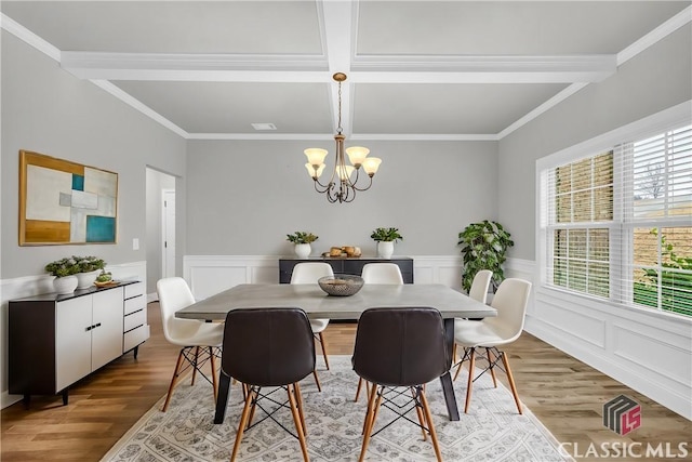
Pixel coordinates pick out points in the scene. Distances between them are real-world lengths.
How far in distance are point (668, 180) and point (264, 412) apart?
3.27m

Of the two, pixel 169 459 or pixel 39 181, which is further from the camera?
pixel 39 181

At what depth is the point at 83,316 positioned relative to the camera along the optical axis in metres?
2.55

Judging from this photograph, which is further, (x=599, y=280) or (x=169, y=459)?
(x=599, y=280)

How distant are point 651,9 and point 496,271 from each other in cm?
312

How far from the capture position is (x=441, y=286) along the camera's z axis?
2951 millimetres

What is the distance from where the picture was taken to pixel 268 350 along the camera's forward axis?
169 centimetres

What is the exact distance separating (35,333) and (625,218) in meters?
4.51

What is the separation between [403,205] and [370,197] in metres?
0.52

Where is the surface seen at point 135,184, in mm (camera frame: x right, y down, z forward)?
(-2369, -524, 3838)

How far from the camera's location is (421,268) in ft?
16.8

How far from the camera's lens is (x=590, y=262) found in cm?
323

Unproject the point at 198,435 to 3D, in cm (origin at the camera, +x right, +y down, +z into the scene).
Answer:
(-88, 122, 204)

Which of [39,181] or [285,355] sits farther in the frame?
[39,181]

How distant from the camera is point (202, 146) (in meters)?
5.12

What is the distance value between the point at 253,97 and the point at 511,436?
3692mm

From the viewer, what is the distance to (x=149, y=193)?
576cm

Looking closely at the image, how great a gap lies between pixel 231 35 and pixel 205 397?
2.68 metres

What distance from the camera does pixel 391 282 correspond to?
3.36 m

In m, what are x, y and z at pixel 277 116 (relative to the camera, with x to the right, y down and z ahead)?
(-0.86, -1.43, 4.25)

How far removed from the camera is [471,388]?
254cm

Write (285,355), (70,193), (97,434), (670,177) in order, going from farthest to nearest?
(70,193)
(670,177)
(97,434)
(285,355)

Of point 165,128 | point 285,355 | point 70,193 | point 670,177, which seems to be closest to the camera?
point 285,355
